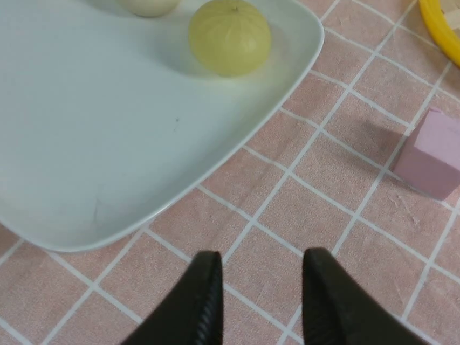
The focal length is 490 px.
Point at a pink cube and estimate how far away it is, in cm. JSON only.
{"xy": [438, 155], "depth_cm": 27.5}
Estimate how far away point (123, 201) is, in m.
0.280
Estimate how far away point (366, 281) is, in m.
0.271
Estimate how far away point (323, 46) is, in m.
0.353
